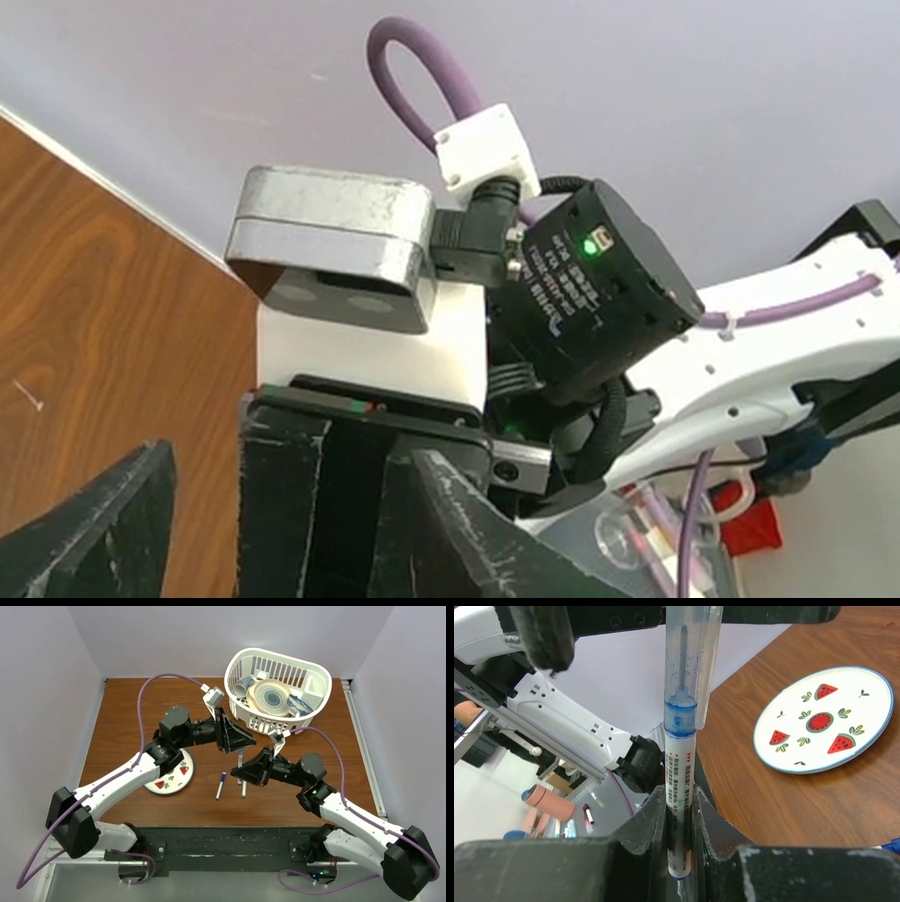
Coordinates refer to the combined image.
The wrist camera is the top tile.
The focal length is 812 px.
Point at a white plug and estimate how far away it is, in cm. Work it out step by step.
Position in the image: (486, 152)
Edge pixels: (441, 177), (525, 147)
Size in pixels = sqrt((525 - 441)^2 + (177 - 147)^2) = 89 px
Physical size ≈ 1.9 cm
Distance from the camera = focal length * physical size / size in pixels = 812 * 1.9 / 89 = 17.3 cm
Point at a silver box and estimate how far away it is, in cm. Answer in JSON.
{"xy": [330, 238], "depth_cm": 16.5}
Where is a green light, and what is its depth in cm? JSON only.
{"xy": [590, 247], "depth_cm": 24.7}
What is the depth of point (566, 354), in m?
0.26
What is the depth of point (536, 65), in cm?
62.1
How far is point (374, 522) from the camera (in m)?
0.20
